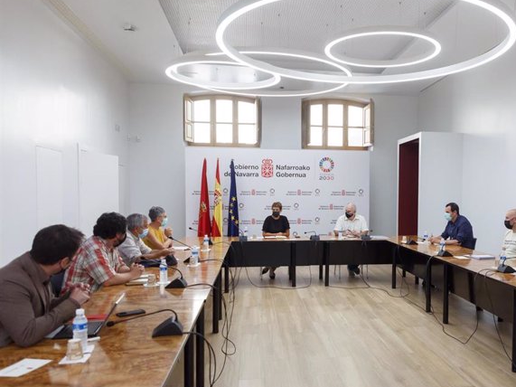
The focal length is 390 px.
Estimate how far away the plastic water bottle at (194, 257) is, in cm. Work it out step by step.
Opposite edges: (195, 245), (194, 266)
Physical size across the line of sight ≈ 18.6 cm
Size in pixels = √((195 - 194)² + (266 - 245)²) = 21 px
Depth = focal length × physical size / size in pixels = 390 × 18.6 / 21 = 345.4 cm
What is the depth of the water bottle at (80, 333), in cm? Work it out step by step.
Opposite edges: (82, 308), (82, 352)
Physical size across the line of sight ≈ 17.6 cm
Size in pixels = 352 - 308 = 44 px
Depth = focal length × physical size / size in pixels = 390 × 17.6 / 44 = 156.0 cm
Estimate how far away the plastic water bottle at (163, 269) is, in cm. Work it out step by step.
Opposite edges: (163, 257), (163, 284)
Physical size across the line of sight ≈ 18.9 cm
Size in pixels = 284 - 257 = 27 px
Depth = focal length × physical size / size in pixels = 390 × 18.9 / 27 = 273.0 cm
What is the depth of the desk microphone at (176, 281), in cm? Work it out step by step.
Opposite edges: (166, 285), (187, 285)
Physical size across the line of sight ≈ 14.4 cm
Size in pixels = 187 - 166 = 21 px
Depth = focal length × physical size / size in pixels = 390 × 14.4 / 21 = 267.4 cm
